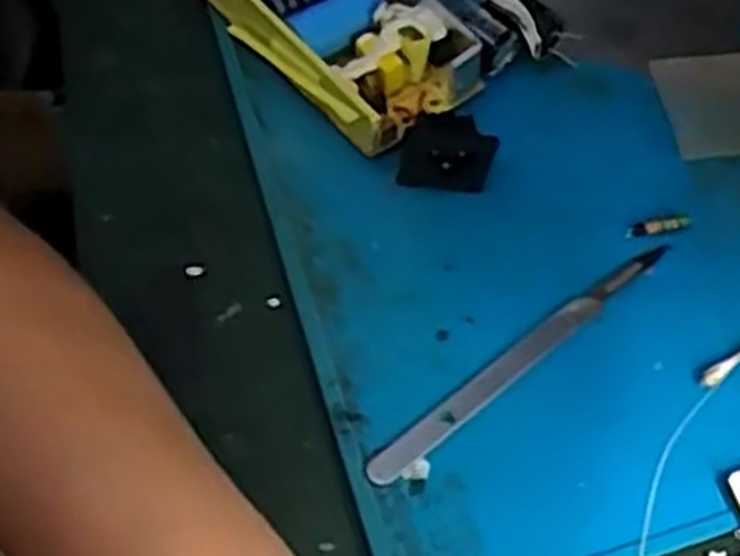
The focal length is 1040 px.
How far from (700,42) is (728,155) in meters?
0.05

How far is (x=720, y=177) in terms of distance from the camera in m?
0.37

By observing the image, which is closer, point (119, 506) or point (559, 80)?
point (119, 506)

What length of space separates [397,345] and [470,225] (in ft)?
0.18

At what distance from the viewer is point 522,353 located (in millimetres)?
333

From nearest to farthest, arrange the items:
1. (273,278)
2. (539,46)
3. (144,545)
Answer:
(144,545)
(273,278)
(539,46)

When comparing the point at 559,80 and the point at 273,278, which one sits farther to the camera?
the point at 559,80

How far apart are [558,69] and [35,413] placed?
0.762 feet

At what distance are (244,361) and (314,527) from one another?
6.0 cm

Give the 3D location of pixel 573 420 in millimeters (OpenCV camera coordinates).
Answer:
(64, 45, 321)

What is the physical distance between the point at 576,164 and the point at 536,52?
4.9 cm

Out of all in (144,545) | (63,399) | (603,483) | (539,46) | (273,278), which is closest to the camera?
(144,545)

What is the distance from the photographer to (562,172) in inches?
14.44

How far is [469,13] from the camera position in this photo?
1.260ft

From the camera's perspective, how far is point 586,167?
0.37m

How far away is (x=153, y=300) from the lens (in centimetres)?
34.4

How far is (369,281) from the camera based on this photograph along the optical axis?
344mm

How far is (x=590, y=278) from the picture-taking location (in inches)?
13.69

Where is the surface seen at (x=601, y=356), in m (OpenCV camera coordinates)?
(0.076, 0.026, 0.334)

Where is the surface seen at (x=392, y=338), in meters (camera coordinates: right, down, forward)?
(0.007, 0.019, 0.333)

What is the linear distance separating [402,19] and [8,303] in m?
0.17

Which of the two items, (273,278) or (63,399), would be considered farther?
(273,278)

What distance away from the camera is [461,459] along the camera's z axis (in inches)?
12.34
